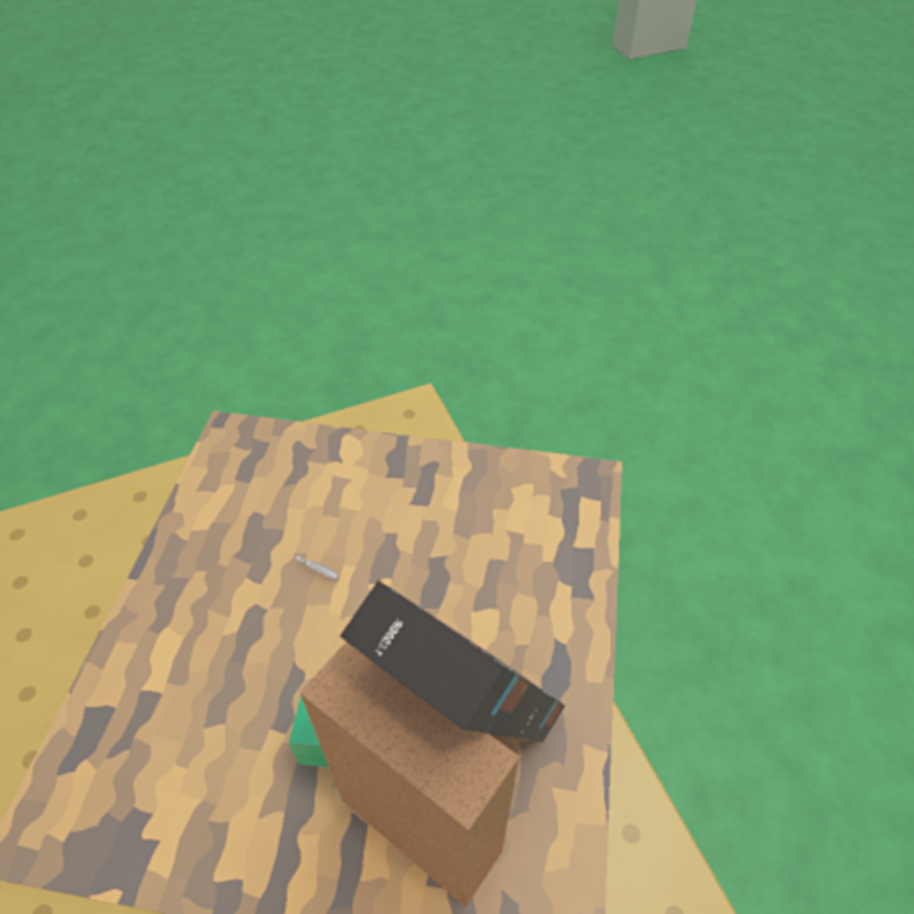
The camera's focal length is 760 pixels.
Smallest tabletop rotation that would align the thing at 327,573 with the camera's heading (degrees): 61 degrees
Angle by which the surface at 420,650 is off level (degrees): 22 degrees
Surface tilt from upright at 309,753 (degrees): 0 degrees
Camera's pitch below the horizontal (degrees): 50 degrees
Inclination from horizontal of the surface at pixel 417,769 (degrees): 0 degrees
